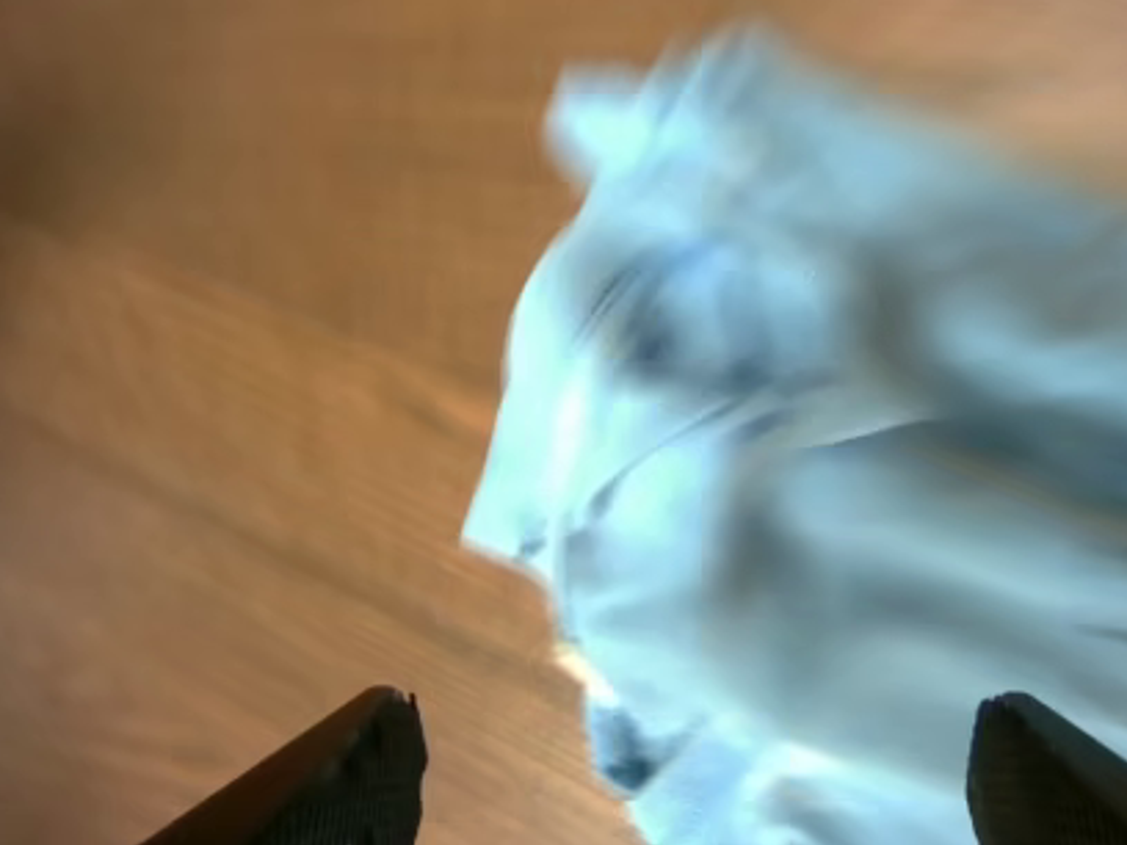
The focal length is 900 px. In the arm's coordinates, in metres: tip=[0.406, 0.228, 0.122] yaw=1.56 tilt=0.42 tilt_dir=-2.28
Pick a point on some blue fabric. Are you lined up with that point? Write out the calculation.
Blue fabric: at (962, 437)
Spot straight below the gripper: (867, 476)
Error right in the image ≈ 0.021 m
Error up in the image ≈ 0.011 m
Image right, in the arm's axes = (cos(yaw), sin(yaw)) = (cos(1.56), sin(1.56)) = (0.011, 1.000)
Image up, in the arm's axes = (-sin(yaw), cos(yaw)) = (-1.000, 0.011)
Move = error right × image right + error up × image up = 0.021 × (0.011, 1.000) + 0.011 × (-1.000, 0.011) = (-0.011, 0.021) m
New position = tip + move = (0.406, 0.228) + (-0.011, 0.021) = (0.395, 0.249) m
Distance to move = √((-0.011)² + 0.021²) = 0.024 m
Lined up (within 0.02 m)? 0.024 ≥ 0.02, so no
